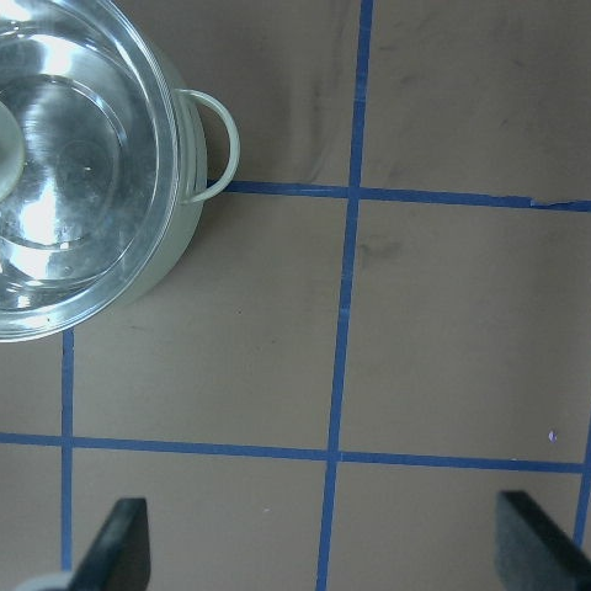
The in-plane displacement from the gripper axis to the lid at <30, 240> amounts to 7.1 inches to the left and 2.9 inches up.
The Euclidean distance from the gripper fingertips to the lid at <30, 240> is 12.2 inches.
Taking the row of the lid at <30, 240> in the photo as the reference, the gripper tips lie below it.
